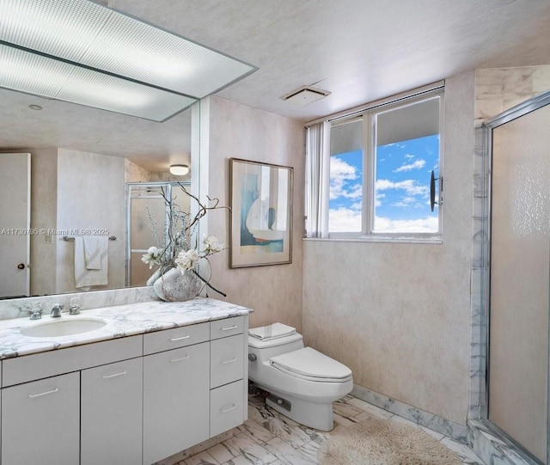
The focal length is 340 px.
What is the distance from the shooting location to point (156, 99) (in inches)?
90.2

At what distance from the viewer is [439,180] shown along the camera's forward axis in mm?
2266

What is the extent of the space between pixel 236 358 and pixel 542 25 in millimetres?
2338

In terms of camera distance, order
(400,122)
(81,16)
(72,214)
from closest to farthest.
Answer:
(81,16) < (72,214) < (400,122)

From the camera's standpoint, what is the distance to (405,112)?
2537 millimetres

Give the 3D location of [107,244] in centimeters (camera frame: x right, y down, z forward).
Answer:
(-104, 7, 212)

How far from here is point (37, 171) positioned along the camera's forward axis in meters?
1.89

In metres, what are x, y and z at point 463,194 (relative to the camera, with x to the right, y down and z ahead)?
(1.18, -0.24, 2.13)

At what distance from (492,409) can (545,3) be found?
2.10 metres

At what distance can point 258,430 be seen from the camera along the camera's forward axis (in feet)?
7.36

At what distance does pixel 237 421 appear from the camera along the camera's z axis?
2072mm

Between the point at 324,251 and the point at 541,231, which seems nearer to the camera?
the point at 541,231

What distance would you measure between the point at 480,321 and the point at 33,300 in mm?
2607

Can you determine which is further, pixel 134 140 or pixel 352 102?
pixel 352 102

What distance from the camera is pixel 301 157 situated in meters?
3.12

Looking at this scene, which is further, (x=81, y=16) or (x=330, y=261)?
(x=330, y=261)

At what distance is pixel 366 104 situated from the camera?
8.78 feet

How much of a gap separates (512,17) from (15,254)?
8.95 feet

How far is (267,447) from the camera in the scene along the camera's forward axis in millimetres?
2062

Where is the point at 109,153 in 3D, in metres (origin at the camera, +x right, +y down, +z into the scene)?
(-1.03, -0.49, 2.13)

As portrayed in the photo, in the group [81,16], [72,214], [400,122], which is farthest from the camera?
[400,122]

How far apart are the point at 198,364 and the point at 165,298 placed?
1.85 feet

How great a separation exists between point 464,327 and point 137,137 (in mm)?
2427
